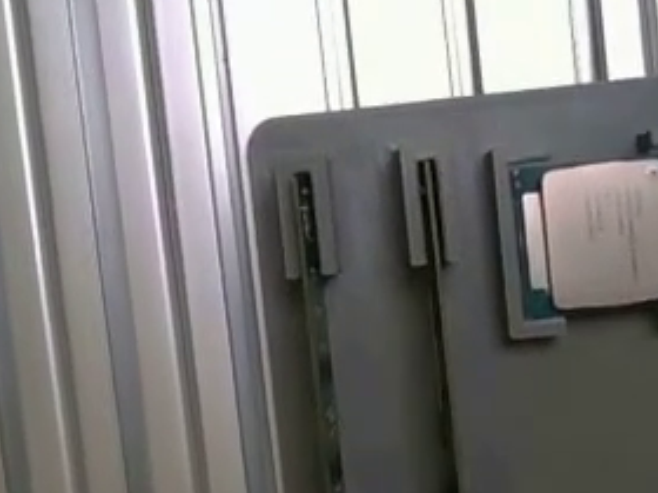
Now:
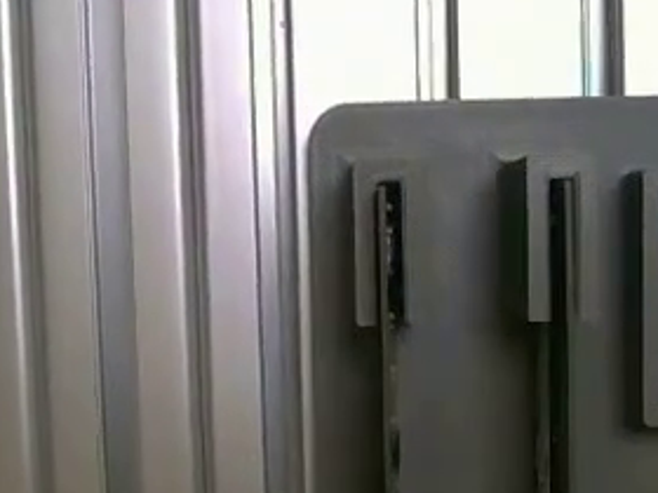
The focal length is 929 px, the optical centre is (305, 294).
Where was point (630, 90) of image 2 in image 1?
[487, 89]
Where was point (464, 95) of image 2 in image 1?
[361, 103]
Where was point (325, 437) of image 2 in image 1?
[278, 369]
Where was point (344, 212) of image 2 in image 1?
[272, 198]
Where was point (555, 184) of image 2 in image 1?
[421, 164]
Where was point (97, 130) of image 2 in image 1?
[90, 153]
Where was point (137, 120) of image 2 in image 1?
[119, 143]
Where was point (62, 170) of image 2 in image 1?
[66, 185]
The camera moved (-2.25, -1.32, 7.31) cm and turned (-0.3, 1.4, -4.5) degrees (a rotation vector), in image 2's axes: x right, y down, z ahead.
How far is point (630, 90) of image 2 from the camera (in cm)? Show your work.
Same point in image 1: (487, 89)
Lens distortion: small
With the camera's turn undone = (487, 89) rotated by (0.3, -1.4, 4.5) degrees = (479, 99)
Disparity in x = 479 - 630 = -151 px
Pixels from centre = 479 - 305 = 174 px
Depth = (focal length · move right - pixels from centre · move ahead) / disparity = (929 · (-2.25) - 174 · 7.31) / (-151) = (-2090.25 - 1271.94) / (-151) = -3362.19 / (-151) = 22.3 cm
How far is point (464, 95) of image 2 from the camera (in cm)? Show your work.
Same point in image 1: (361, 103)
Lens distortion: small
With the camera's turn undone = (361, 103) rotated by (0.3, -1.4, 4.5) degrees = (353, 102)
Disparity in x = 353 - 464 = -111 px
Pixels from centre = 353 - 305 = 48 px
Depth = (focal length · move right - pixels from centre · move ahead) / disparity = (929 · (-2.25) - 48 · 7.31) / (-111) = (-2090.25 - 350.88) / (-111) = -2441.13 / (-111) = 22.0 cm
